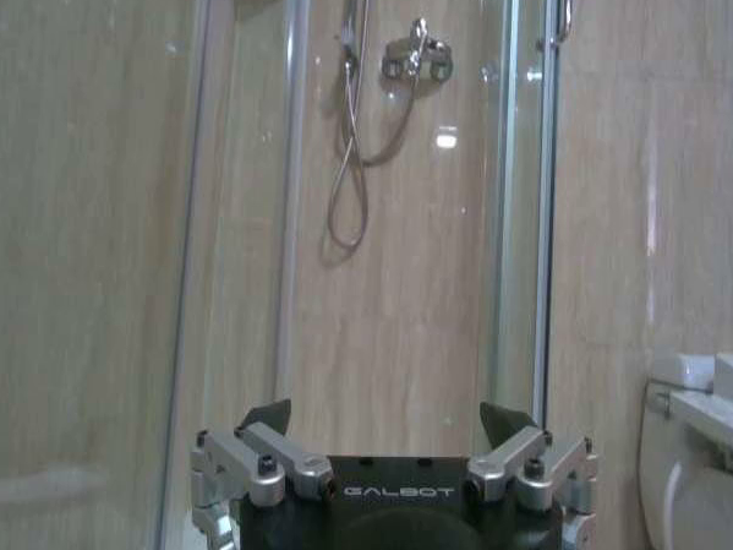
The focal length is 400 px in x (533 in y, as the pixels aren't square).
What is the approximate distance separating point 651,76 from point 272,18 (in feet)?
3.654

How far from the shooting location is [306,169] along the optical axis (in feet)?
3.863

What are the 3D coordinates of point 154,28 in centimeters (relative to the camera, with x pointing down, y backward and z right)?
(-38.8, -84.4, -44.5)

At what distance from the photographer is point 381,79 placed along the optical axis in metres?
1.192

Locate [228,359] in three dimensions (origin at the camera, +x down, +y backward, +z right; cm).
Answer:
(18.2, -114.4, -39.5)

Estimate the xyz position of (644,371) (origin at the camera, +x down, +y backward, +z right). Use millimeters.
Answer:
(196, -1074, 748)

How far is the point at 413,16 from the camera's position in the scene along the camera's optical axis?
3.961ft

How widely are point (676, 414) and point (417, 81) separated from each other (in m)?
0.892

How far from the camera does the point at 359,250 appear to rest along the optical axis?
1148mm

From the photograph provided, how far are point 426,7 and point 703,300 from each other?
0.985 meters

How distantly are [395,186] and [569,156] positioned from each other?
49.4 centimetres

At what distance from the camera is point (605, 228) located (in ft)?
3.648

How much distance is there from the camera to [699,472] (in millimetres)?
823

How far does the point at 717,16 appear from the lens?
1135 millimetres

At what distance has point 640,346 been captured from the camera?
108.0cm

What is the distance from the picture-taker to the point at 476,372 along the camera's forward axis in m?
1.092

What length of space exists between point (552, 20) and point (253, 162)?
814 mm

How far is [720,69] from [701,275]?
43.9 cm
